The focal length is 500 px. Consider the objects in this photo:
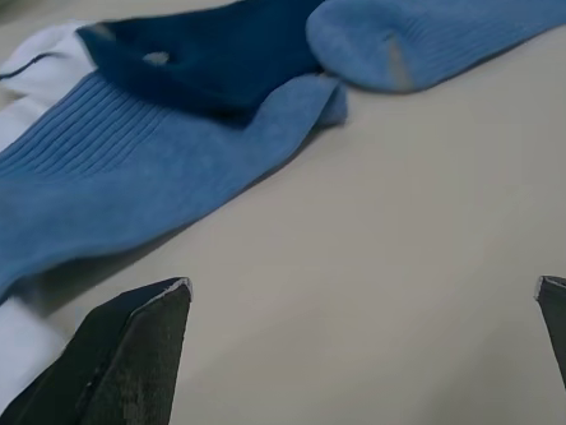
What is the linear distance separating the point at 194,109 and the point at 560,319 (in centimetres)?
17.0

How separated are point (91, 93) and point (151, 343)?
0.157m

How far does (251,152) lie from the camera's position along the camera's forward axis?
0.221 metres

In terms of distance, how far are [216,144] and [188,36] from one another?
0.223 ft

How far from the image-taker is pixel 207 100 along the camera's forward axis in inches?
8.55

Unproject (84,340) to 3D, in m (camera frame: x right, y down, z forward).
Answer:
(-0.027, 0.018, 0.070)

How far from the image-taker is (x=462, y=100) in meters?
0.248

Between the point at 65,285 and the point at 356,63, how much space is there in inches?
6.81

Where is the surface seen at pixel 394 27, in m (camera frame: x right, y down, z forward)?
(0.060, -0.099, 0.271)

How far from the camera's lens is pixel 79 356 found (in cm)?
6.7

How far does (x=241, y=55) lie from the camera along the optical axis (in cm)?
25.7

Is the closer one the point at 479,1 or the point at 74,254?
the point at 74,254

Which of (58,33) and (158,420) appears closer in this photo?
(158,420)

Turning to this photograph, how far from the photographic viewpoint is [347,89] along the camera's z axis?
266 mm

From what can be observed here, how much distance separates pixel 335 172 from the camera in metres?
0.219

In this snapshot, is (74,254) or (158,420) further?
(74,254)

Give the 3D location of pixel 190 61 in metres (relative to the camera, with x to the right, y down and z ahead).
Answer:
(-0.041, -0.067, 0.233)

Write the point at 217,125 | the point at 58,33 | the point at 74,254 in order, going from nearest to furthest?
the point at 74,254 → the point at 217,125 → the point at 58,33

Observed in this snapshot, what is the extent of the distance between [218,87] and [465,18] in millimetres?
151

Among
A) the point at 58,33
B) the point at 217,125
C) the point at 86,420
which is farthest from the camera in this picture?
the point at 58,33

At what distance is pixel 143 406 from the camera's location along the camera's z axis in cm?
7.4

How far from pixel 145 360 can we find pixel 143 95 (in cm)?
15.6

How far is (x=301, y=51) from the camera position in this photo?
27.1cm
